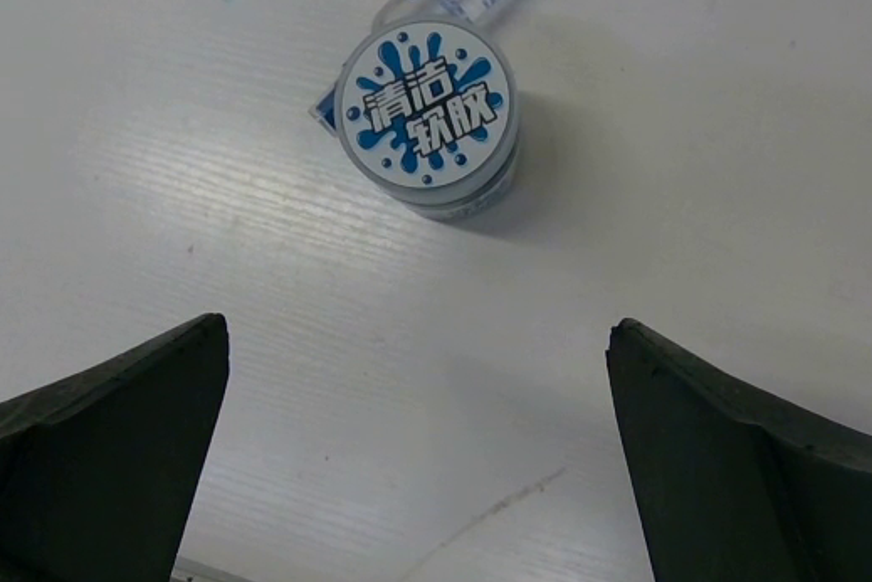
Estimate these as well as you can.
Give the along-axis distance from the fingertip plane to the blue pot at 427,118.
About 3.8 in.
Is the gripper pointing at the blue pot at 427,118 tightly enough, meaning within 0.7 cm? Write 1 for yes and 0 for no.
0
